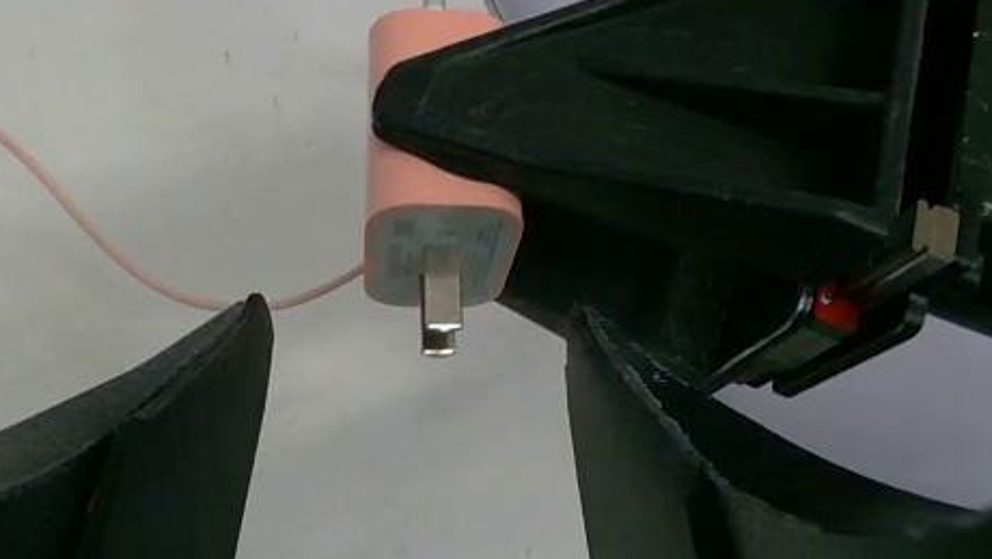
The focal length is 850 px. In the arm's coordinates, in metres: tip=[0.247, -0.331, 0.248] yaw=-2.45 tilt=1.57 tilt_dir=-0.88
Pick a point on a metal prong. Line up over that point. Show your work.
Metal prong: pixel (441, 283)
Where the gripper would land: (416, 323)
Error right in the image ≈ 0.001 m
Error up in the image ≈ 0.006 m
Image right, in the arm's axes = (cos(yaw), sin(yaw)) = (cos(-2.45), sin(-2.45)) = (-0.770, -0.638)
Image up, in the arm's axes = (-sin(yaw), cos(yaw)) = (0.638, -0.770)
Move = error right * image right + error up * image up = 0.001 * (-0.770, -0.638) + 0.006 * (0.638, -0.770) = (0.003, -0.005) m
New position = tip + move = (0.247, -0.331) + (0.003, -0.005) = (0.250, -0.336) m
Length of the move = sqrt(0.003^2 + (-0.005)^2) = 0.006 m
Lined up before the move (within 0.02 m)? 0.006 < 0.02, so yes
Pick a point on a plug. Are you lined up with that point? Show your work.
Plug: pixel (441, 238)
Where the gripper would land: (416, 323)
Error right in the image ≈ -0.006 m (as if seen from straight overhead; perspective puts the point's pixel right of the landing spot)
Error up in the image ≈ 0.008 m
Image right, in the arm's axes = (cos(yaw), sin(yaw)) = (cos(-2.45), sin(-2.45)) = (-0.770, -0.638)
Image up, in the arm's axes = (-sin(yaw), cos(yaw)) = (0.638, -0.770)
Move = error right * image right + error up * image up = -0.006 * (-0.770, -0.638) + 0.008 * (0.638, -0.770) = (0.010, -0.002) m
New position = tip + move = (0.247, -0.331) + (0.010, -0.002) = (0.257, -0.333) m
Length of the move = sqrt(0.010^2 + (-0.002)^2) = 0.010 m
Lined up (within 0.02 m)? 0.010 < 0.02, so yes
